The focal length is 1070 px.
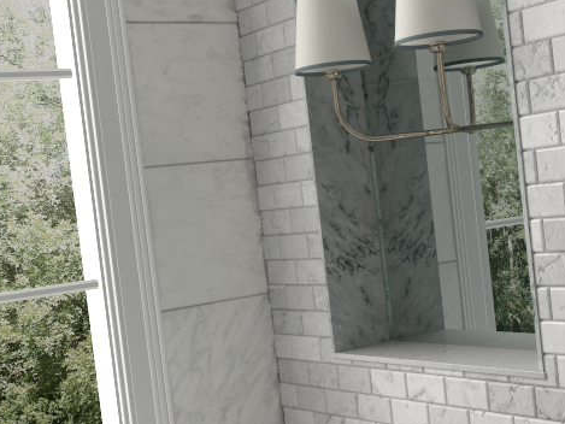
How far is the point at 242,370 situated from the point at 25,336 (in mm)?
5259

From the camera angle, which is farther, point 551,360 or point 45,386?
point 45,386

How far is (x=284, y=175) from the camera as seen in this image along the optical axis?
2.77 meters

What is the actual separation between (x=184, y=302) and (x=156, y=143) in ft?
1.35

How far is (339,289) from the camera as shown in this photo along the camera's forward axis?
2675 millimetres

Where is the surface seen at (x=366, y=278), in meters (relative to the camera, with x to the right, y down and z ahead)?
(0.22, 0.17, 2.72)

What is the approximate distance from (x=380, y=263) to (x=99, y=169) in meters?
0.75

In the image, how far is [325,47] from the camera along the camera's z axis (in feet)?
7.91

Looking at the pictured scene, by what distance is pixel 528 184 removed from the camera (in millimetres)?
2075

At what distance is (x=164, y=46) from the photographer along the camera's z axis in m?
2.76

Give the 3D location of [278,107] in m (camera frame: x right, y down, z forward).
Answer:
(-0.01, -0.27, 2.76)

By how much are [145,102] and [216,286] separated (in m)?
0.51

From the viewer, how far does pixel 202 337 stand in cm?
277

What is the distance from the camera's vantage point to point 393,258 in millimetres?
2723

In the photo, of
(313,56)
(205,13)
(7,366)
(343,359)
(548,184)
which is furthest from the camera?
(7,366)

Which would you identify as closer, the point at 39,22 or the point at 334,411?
the point at 334,411

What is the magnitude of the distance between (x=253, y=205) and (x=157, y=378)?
53cm

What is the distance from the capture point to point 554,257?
2030 millimetres

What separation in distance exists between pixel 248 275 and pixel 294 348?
23 cm

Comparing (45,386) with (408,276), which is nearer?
(408,276)

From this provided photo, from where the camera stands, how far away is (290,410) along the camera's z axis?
2860 millimetres

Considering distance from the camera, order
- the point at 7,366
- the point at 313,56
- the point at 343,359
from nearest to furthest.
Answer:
the point at 313,56 < the point at 343,359 < the point at 7,366

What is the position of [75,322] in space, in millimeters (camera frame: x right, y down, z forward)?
(-1540, 823, 7983)
